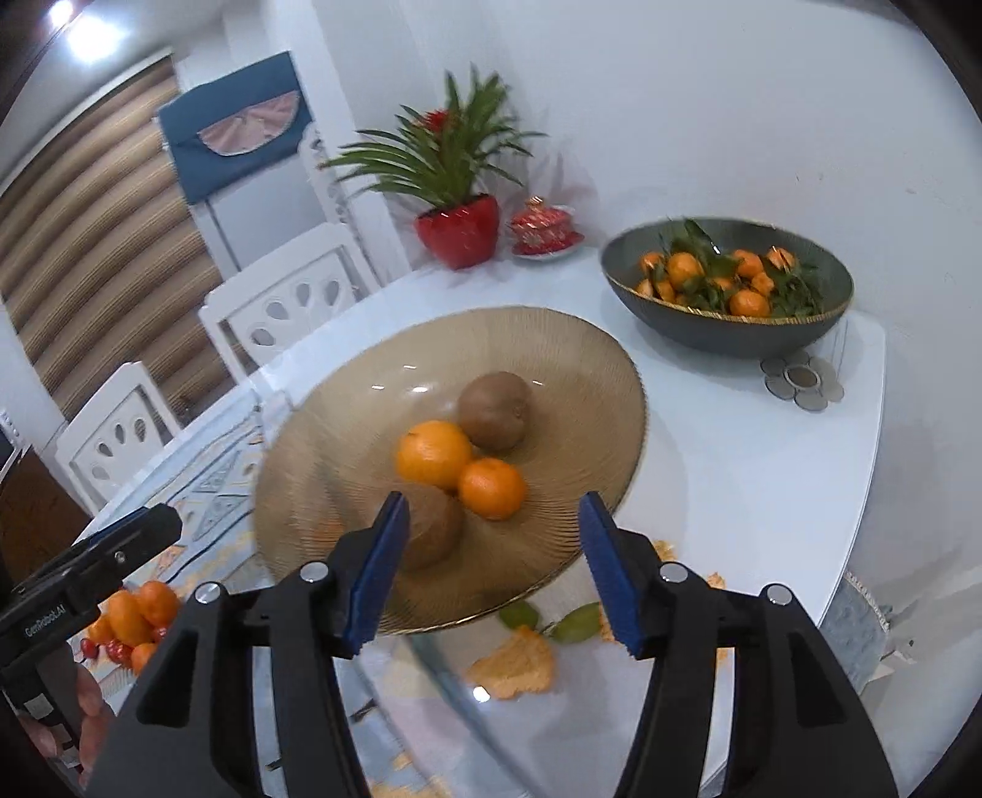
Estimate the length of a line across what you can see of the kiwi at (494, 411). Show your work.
Real size ≈ 5.3 cm
Opposite edges: (458, 411), (530, 411)
Apparent size = 530 − 458 = 72 px
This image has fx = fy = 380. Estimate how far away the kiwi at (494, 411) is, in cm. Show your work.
Depth = focal length × real size / apparent size = 380 × 5.3 / 72 = 28.0 cm
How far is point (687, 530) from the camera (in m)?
0.200
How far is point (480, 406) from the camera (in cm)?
26.9
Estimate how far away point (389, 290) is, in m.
0.688
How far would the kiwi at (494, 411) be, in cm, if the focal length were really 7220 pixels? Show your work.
Depth = focal length × real size / apparent size = 7220 × 5.3 / 72 = 531.5 cm
